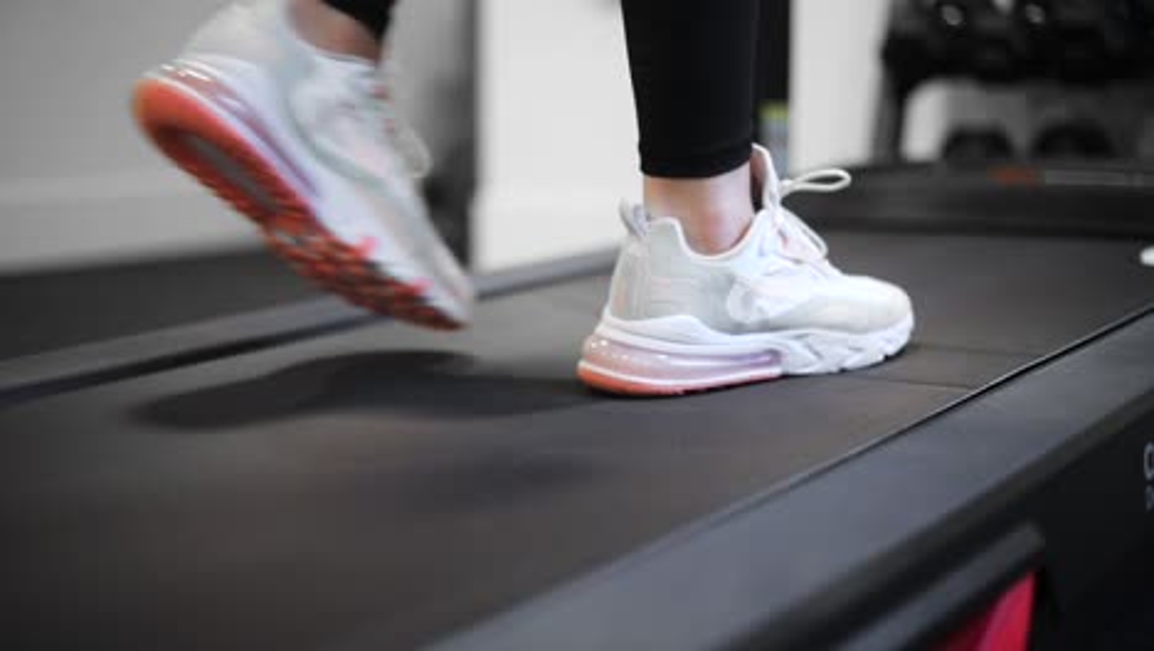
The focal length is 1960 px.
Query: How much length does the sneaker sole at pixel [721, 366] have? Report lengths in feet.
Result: 0.8 ft.
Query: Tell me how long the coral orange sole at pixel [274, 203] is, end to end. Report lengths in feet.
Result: 1.0 ft.
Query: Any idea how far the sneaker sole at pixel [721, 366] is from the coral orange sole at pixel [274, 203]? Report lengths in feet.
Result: 1.2 ft.
